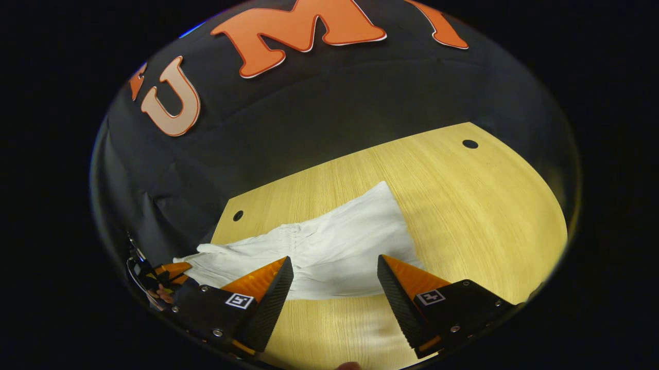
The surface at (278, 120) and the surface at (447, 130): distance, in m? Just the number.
0.553

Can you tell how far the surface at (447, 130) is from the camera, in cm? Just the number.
44.2

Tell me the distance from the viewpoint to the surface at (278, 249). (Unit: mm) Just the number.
338

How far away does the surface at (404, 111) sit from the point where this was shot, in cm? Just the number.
40.1

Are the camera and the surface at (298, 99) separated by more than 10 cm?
Yes

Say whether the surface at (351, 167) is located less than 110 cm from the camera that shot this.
Yes

